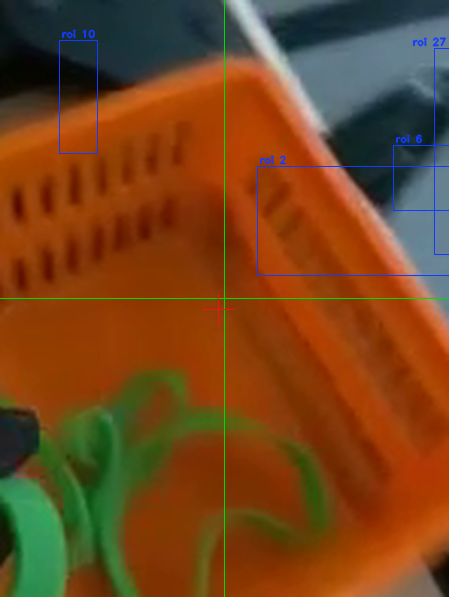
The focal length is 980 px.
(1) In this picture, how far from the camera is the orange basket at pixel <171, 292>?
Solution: 25.5 centimetres
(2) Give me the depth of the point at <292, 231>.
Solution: 22.9 centimetres
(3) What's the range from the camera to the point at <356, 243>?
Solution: 21.4 centimetres
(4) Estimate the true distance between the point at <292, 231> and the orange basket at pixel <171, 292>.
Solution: 4.1 centimetres
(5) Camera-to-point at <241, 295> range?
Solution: 25.1 centimetres
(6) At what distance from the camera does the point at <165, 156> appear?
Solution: 23.3 centimetres
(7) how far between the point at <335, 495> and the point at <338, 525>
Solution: 0.8 centimetres
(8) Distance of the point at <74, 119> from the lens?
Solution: 20.8 centimetres
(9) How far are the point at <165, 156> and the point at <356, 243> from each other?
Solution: 5.1 centimetres
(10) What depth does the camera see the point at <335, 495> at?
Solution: 23.8 centimetres
